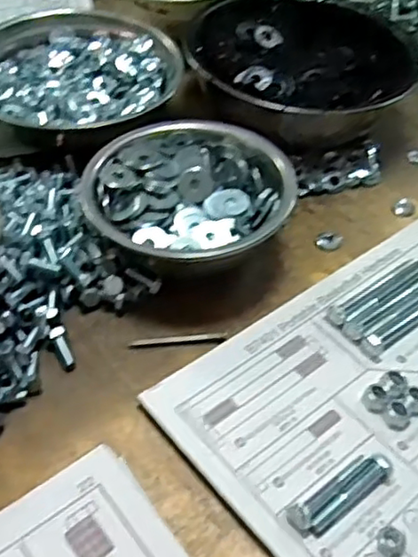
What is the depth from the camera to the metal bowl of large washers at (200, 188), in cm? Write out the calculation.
Edge pixels: (77, 197), (298, 197)
Physical size parallel to the image plane ≈ 19.4 cm
Size in the image = 298 − 77 = 221 px
Focal length ≈ 650 px
Distance from the camera = focal length × physical size / size in the image = 650 × 19.4 / 221 = 57.1 cm
